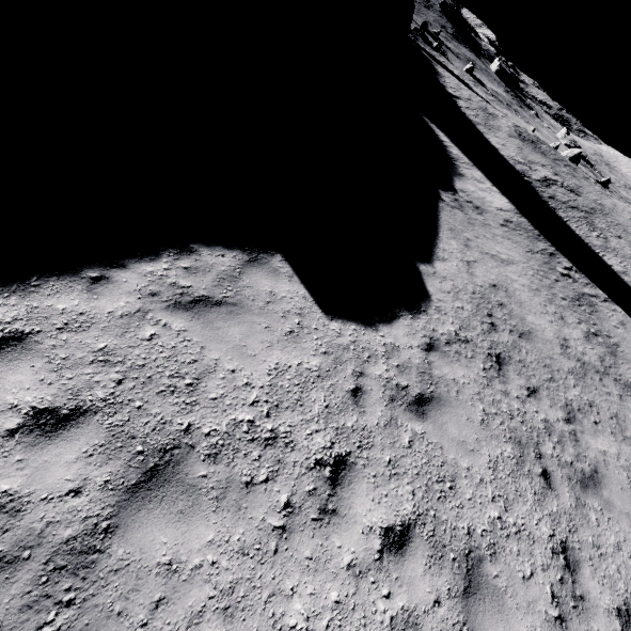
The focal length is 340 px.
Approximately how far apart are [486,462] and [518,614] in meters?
2.04

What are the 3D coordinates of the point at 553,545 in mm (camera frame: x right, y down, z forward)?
(3734, 3618, 5368)

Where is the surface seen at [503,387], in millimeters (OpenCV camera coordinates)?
(4217, 1627, 7741)

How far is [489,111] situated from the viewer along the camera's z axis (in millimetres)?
27717

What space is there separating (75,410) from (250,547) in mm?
2312

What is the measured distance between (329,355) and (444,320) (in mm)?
3922

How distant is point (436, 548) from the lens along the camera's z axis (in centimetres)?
439

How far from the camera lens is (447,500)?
498 cm

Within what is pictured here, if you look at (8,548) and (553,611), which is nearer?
(8,548)

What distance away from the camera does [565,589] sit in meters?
4.91

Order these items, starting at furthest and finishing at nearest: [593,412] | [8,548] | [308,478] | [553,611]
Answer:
[593,412] → [553,611] → [308,478] → [8,548]

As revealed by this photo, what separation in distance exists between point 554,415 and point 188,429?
817cm

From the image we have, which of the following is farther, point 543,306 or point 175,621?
point 543,306

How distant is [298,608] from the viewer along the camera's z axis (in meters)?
3.30

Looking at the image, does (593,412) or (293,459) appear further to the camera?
(593,412)

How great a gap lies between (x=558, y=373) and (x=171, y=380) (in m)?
9.98

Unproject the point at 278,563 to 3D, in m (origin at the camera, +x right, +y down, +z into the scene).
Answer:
(-0.39, 2.57, 3.47)

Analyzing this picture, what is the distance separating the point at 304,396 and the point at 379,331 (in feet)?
8.33

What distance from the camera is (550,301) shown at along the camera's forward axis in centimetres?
1266

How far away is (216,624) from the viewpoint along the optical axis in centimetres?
296

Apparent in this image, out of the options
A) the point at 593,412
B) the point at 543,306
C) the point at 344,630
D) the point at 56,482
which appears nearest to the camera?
the point at 56,482

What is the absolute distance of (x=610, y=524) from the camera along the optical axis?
6.34m

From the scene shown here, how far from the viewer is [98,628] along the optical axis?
262cm
